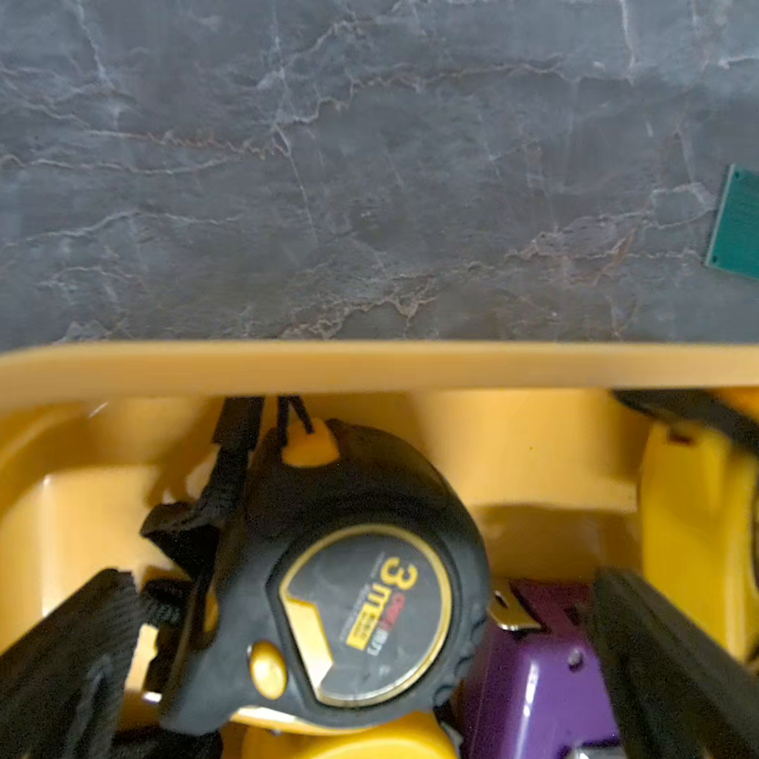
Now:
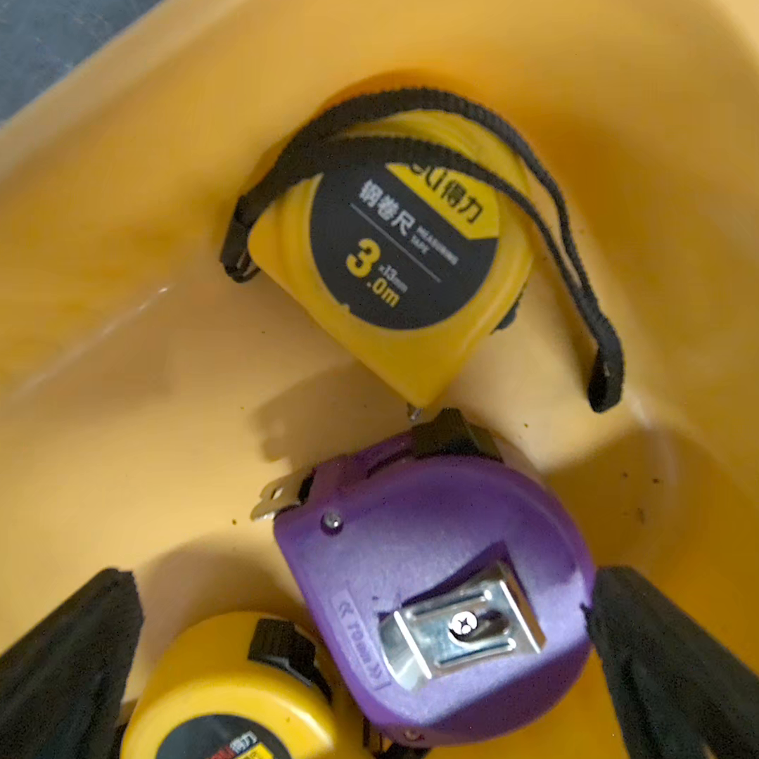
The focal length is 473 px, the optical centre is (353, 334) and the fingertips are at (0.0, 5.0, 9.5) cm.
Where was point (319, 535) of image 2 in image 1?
[561, 666]
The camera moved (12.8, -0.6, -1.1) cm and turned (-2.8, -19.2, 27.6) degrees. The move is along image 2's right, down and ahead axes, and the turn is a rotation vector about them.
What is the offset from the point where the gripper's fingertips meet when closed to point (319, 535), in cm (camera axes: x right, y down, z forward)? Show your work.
Same point in image 1: (561, 666)
Lens distortion: small
With the camera's turn undone = (561, 666) rotated by (2.8, 19.2, -27.6) degrees = (958, 517)
Parallax in x = 958 - 319 = 639 px
Pixels from centre = 958 - 353 = 605 px
Depth = (focal length · move right - pixels from centre · move ahead) / parallax = (473 · 12.8 - 605 · (-1.1)) / 639 = (6054.4 - (-665.5)) / 639 = 6719.9 / 639 = 10.5 cm
Right of the camera ≈ -0.8 cm
Down from the camera ≈ 4.2 cm
From the fingertips = (right, down, depth) - fingertips = (-0.8, 4.2, 10.5) - (0.0, 5.0, 9.5) = (-0.8, -0.8, 1.0) cm
If I closed now, would that point be between the fingertips? maybe
